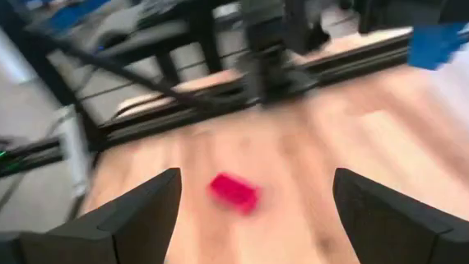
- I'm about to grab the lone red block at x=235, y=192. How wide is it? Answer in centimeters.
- Approx. 3.5cm.
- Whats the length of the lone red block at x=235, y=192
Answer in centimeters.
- Approx. 6.6cm.
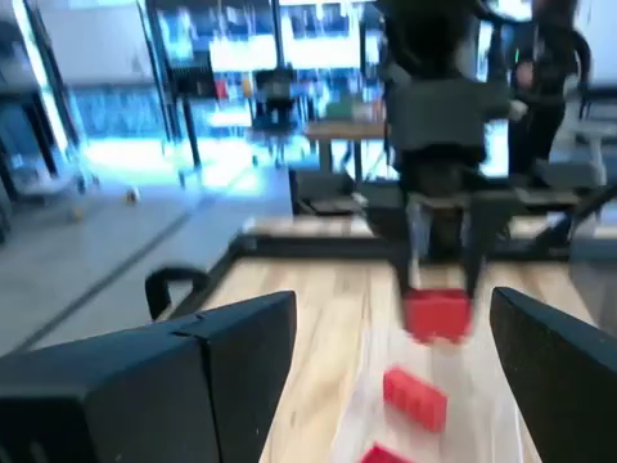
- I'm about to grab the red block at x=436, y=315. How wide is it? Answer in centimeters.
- Approx. 3.8cm.
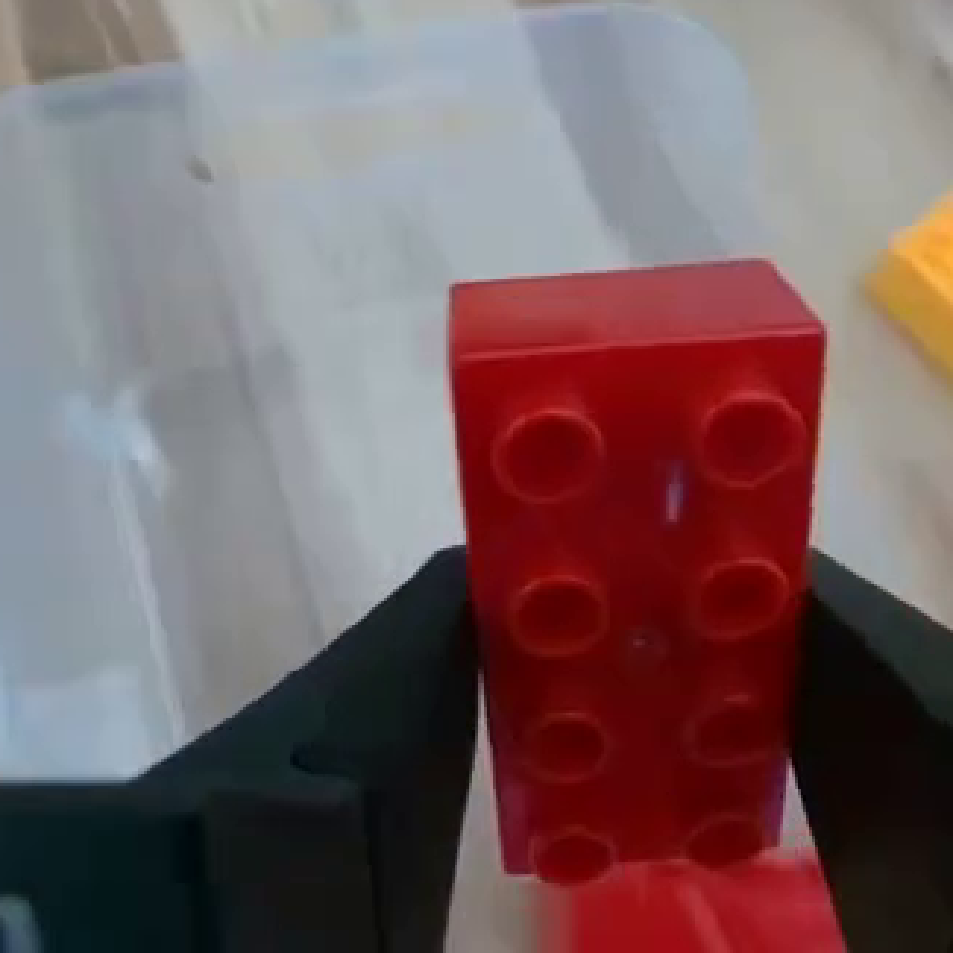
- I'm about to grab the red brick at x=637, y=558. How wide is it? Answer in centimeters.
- Approx. 3.1cm.
